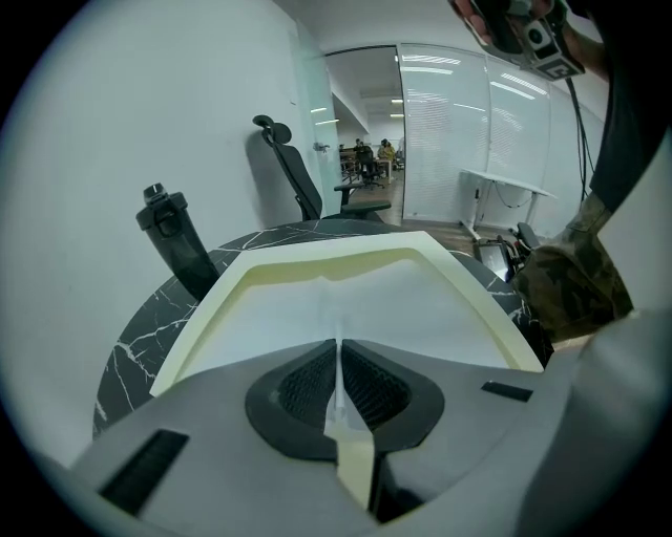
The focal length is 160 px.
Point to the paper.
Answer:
(404, 314)

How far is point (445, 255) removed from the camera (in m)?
0.177

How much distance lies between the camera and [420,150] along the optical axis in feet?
5.279

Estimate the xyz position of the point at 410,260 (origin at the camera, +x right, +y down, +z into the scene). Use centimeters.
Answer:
(9.9, -0.8, 20.0)

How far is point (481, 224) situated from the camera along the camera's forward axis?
63.43 inches

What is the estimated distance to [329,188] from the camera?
1.613 metres

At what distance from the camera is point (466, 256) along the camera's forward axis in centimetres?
26.9

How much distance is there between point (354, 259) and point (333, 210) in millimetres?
1661

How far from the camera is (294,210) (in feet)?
3.958

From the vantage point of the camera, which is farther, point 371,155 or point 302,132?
point 371,155

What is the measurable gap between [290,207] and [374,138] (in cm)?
481.1

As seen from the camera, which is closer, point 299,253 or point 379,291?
point 379,291

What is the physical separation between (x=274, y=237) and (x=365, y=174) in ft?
14.474

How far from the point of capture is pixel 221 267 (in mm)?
338

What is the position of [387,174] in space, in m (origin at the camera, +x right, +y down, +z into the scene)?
(1.613, -2.871, 4.394)

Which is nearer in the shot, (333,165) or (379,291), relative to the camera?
(379,291)

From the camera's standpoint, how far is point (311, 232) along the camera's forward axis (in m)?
0.434

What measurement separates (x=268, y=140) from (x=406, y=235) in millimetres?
939

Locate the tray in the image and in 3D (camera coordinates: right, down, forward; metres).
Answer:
(478,285), at (0.156, 0.021, 0.139)
